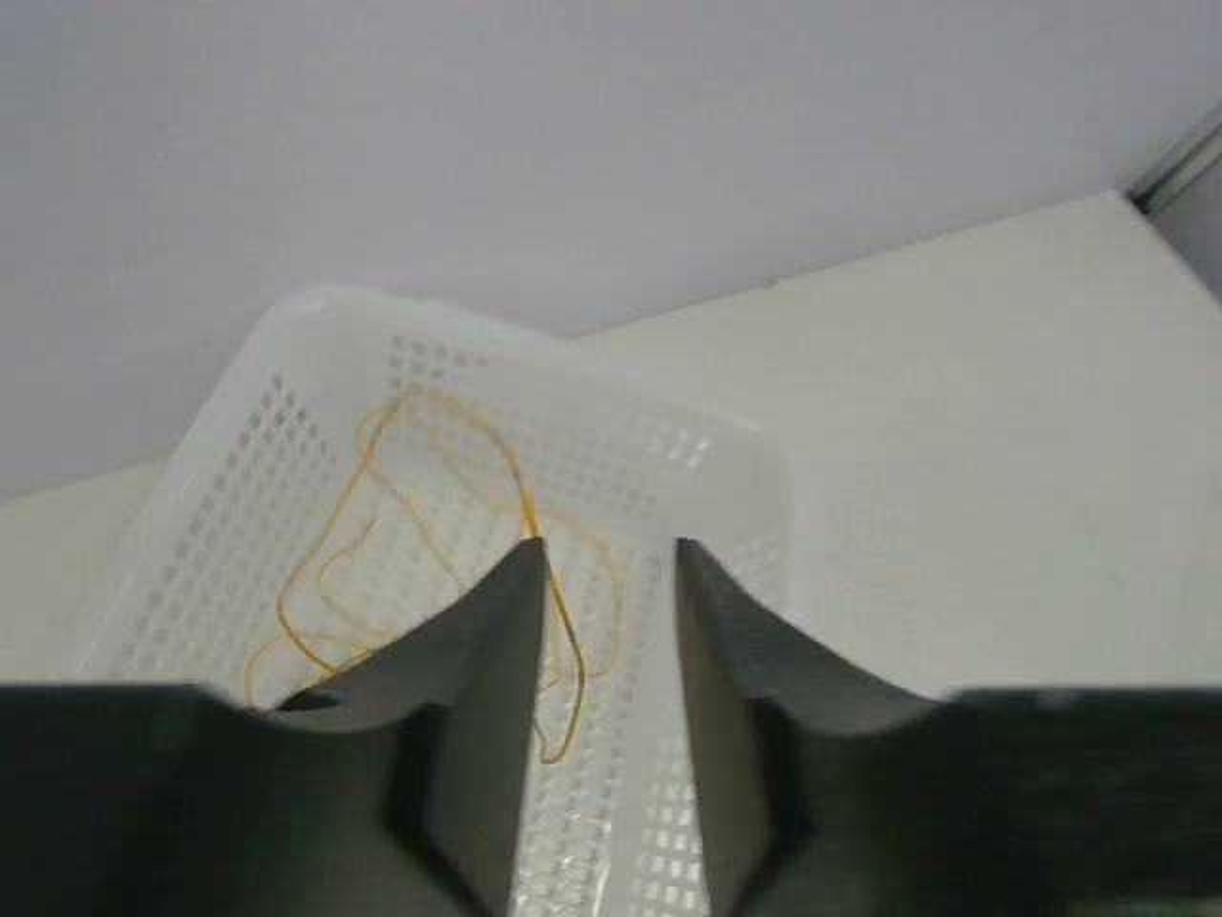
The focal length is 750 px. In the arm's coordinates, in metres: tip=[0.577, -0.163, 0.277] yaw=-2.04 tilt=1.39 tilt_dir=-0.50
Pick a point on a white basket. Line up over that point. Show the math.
White basket: at (652, 469)
Going straight down, the gripper lands at: (486, 754)
Error right in the image ≈ 0.071 m
Error up in the image ≈ 0.132 m
Image right, in the arm's axes = (cos(yaw), sin(yaw)) = (cos(-2.04), sin(-2.04)) = (-0.452, -0.892)
Image up, in the arm's axes = (-sin(yaw), cos(yaw)) = (0.892, -0.452)
Move = error right · image right + error up · image up = 0.071 · (-0.452, -0.892) + 0.132 · (0.892, -0.452) = (0.086, -0.123) m
Target = tip + move = (0.577, -0.163) + (0.086, -0.123) = (0.663, -0.286) m
Distance to move = √(0.086² + (-0.123)²) = 0.150 m
Lined up before moving (within 0.02 m)? 0.150 ≥ 0.02, so no
